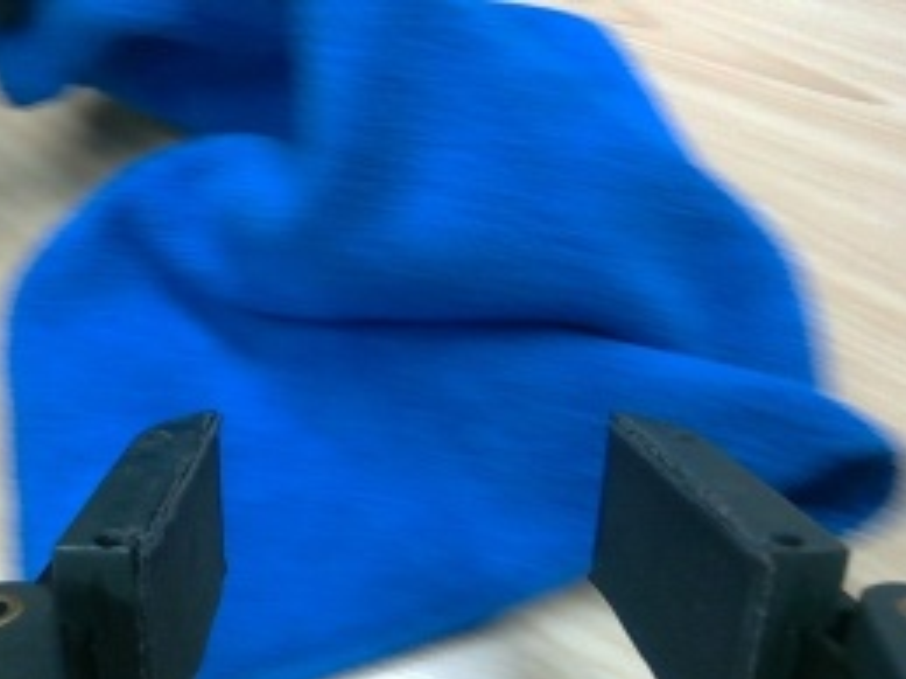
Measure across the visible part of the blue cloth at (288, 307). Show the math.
True span ≈ 15.3 cm
Edge pixels: (10, 387), (717, 185)
Span in pixels = √((717 − 10)² + (387 − 185)²) = 735 px
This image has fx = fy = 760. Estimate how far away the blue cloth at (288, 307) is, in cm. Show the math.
Distance from the camera = focal length × true span ÷ span in pixels = 760 × 15.3 ÷ 735 = 15.8 cm
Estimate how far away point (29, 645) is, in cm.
6.1
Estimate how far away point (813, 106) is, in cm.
22.0
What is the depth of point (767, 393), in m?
0.130
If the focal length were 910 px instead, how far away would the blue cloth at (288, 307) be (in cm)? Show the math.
Distance from the camera = focal length × true span ÷ span in pixels = 910 × 15.3 ÷ 735 = 18.9 cm
